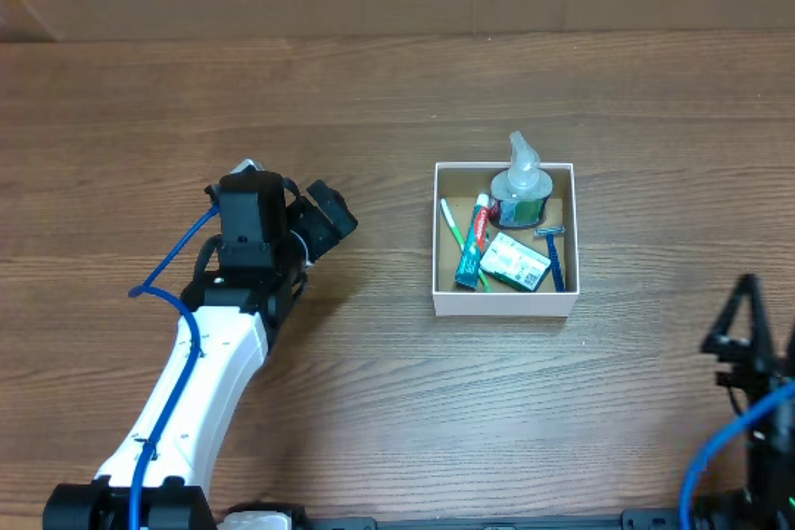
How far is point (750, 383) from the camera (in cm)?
58.1
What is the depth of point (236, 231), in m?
0.61
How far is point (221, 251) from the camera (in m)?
0.62
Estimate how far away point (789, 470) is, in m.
0.55
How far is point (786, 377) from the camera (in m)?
0.57
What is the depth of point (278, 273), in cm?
62.9
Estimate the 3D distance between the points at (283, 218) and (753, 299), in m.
0.44
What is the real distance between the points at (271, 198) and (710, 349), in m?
0.42
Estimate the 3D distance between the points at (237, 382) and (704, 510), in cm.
49.6
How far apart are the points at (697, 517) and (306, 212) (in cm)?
52.8
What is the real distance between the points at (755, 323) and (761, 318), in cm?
0.8
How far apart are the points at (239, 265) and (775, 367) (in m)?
0.48
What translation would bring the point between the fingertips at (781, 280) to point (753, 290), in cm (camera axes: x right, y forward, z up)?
-4.1, -3.6, -0.8
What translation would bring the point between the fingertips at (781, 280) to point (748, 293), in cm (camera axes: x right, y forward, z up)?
-4.4, -3.4, -1.1
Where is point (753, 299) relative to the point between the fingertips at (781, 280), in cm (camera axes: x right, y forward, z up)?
-4.3, -4.0, -1.6
